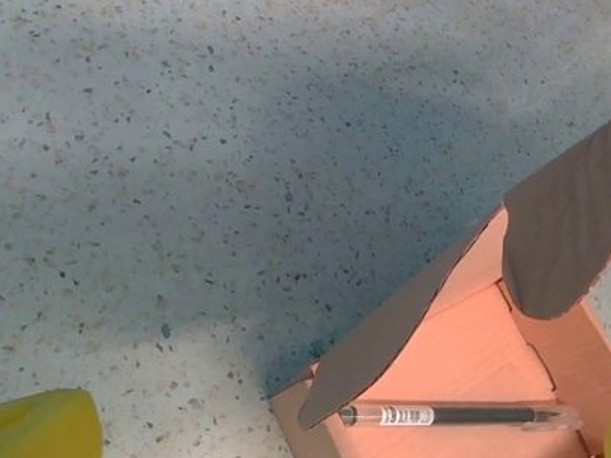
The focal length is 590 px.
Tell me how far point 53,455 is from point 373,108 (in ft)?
0.881

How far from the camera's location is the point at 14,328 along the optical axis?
20.0 cm

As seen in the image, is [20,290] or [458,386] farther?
[458,386]

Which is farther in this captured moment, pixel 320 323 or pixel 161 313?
pixel 320 323

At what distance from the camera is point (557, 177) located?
105 mm

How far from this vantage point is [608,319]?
1.126ft

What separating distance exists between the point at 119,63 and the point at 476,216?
20.2 centimetres

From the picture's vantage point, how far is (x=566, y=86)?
0.438m

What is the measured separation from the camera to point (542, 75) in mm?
427

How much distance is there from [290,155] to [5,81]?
123 mm

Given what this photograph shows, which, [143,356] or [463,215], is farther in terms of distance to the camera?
[463,215]

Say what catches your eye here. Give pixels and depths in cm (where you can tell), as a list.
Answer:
- pen (493, 415): 26.6 cm
- paper box (449, 352): 27.6 cm
- pale label band (392, 415)

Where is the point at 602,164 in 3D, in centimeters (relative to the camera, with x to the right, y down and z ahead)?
(5.0, -1.1, 9.4)

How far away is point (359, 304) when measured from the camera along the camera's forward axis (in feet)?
0.874

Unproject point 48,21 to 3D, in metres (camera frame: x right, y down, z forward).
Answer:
(-0.110, -0.089, 0.253)

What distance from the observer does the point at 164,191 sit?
0.245 m

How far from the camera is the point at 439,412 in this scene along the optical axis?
25.2 centimetres

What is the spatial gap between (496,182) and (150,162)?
206 mm
